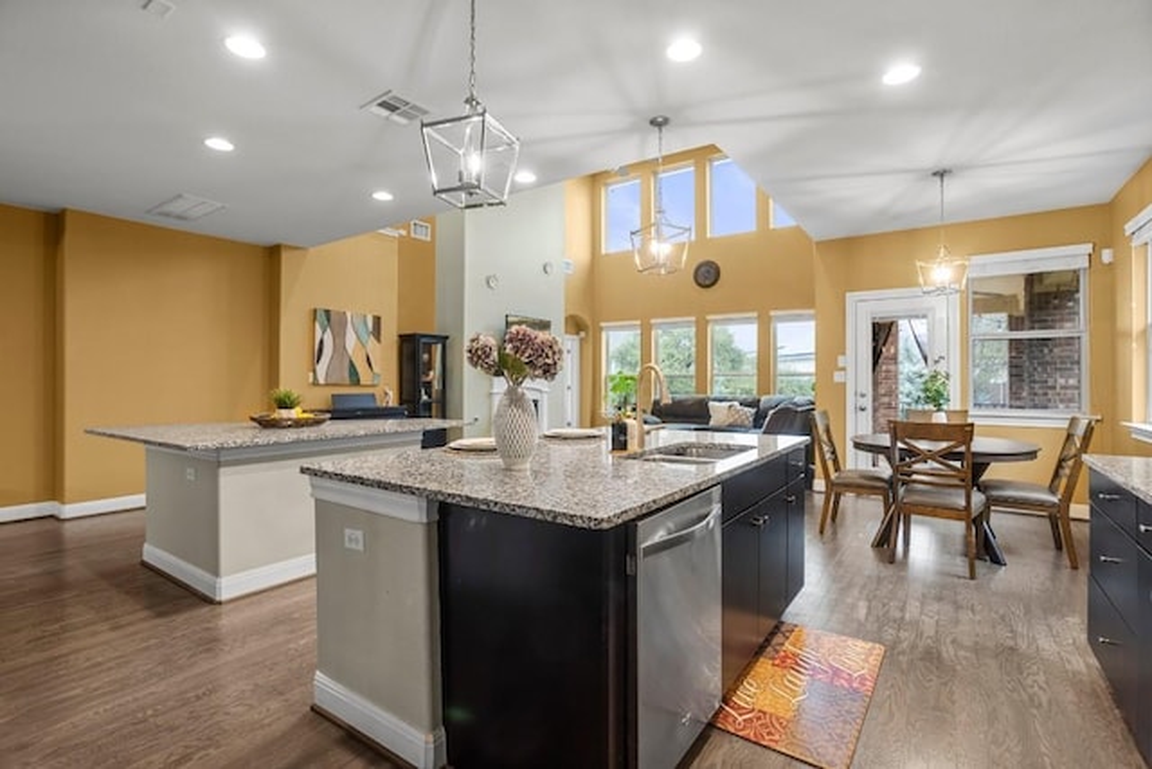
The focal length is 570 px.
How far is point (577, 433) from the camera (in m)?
3.055
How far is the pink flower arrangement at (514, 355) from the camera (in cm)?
195.5
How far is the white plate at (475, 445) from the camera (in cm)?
245.3
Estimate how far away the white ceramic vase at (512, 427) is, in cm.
195.8
